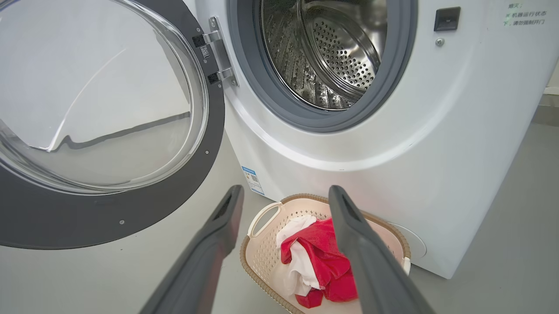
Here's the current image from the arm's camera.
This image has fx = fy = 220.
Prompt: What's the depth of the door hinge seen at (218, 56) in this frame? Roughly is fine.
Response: 0.47 metres

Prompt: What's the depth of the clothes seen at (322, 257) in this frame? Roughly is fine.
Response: 0.42 metres

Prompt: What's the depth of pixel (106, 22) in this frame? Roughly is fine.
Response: 0.33 metres

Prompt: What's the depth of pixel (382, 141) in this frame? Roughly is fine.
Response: 0.35 metres

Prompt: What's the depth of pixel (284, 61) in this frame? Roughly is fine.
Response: 0.66 metres

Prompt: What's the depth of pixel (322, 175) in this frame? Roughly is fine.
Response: 0.48 metres

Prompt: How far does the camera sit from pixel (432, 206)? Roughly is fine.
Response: 0.35 metres

